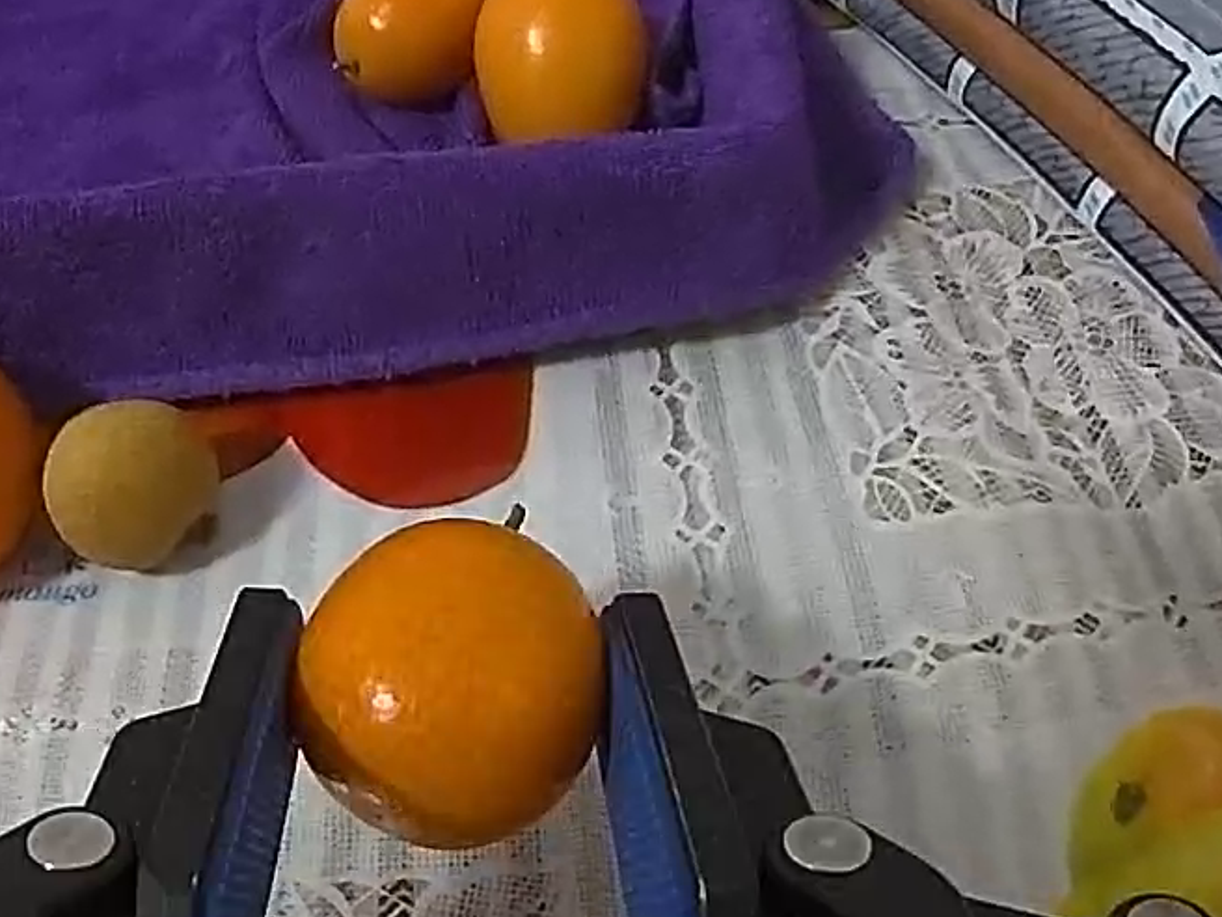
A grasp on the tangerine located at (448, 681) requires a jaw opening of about 3.0 cm.
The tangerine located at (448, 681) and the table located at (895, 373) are 10.6 cm apart.
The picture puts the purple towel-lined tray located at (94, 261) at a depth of 17.0 cm.
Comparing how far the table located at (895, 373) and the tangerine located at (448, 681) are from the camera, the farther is the table.
